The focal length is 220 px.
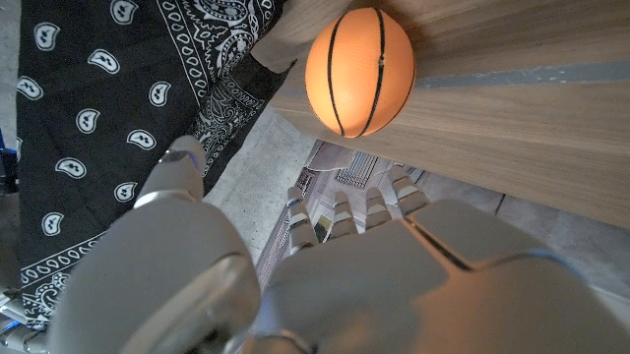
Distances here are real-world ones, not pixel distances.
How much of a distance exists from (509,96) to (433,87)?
0.247ft

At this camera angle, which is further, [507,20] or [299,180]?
[299,180]

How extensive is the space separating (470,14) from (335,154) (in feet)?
2.02

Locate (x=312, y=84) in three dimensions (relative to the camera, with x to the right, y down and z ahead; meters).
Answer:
(0.002, -0.091, 0.219)

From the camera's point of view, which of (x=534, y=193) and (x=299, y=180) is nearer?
(x=534, y=193)

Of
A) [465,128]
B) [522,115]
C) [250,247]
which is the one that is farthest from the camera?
[250,247]

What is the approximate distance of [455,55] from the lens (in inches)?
8.61

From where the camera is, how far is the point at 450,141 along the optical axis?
1.145 ft

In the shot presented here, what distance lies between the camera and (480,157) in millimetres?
341

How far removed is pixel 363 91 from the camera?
7.67 inches

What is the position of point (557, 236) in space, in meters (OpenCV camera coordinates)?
(0.372, 0.074, 0.330)

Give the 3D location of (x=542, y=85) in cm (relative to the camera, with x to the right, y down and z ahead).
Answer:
(20.5, -7.9, 19.4)

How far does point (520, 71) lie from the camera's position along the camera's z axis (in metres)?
0.20

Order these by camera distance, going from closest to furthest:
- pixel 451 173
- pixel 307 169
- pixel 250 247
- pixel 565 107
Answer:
pixel 565 107 < pixel 451 173 < pixel 307 169 < pixel 250 247

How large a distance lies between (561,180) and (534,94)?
151 mm

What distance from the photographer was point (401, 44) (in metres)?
0.20

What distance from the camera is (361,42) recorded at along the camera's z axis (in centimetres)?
18.6

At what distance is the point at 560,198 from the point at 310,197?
616 mm

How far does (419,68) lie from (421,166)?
11.51 inches

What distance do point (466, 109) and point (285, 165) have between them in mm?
760

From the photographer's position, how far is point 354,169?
71.6 centimetres

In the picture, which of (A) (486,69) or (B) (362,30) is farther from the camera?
(A) (486,69)

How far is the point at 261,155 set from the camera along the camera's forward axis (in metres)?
0.90
